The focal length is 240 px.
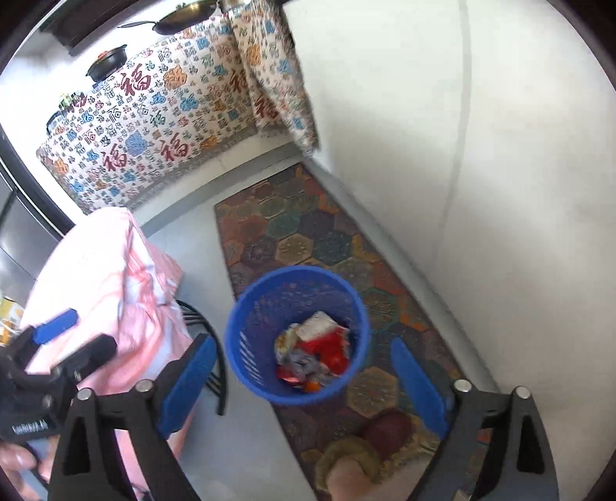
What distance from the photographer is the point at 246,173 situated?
1079 millimetres

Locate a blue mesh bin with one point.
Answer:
(245, 329)

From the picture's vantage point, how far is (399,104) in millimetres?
320

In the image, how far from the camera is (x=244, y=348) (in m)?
0.43

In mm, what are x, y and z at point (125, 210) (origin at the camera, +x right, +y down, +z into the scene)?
(-390, -92, 398)

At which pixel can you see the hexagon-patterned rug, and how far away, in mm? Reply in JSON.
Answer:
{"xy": [307, 216], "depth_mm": 873}

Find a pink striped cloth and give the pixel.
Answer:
[93, 251]

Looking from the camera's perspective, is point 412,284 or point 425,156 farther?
point 412,284

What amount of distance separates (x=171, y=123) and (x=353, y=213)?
2.607 feet

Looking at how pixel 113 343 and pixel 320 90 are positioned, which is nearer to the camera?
pixel 113 343

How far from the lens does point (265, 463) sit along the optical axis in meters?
0.43

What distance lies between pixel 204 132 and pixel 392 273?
34.70 inches

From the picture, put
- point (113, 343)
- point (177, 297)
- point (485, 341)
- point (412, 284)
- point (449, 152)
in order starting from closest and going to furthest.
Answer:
1. point (113, 343)
2. point (449, 152)
3. point (485, 341)
4. point (412, 284)
5. point (177, 297)

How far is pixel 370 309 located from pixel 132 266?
1.953 feet

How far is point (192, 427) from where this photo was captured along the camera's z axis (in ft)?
1.67

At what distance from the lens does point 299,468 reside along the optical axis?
417 mm

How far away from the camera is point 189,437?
0.49m

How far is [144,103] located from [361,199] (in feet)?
2.87

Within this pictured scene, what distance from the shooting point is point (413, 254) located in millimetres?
538

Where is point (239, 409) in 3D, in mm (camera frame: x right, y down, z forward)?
(-189, 437, 536)
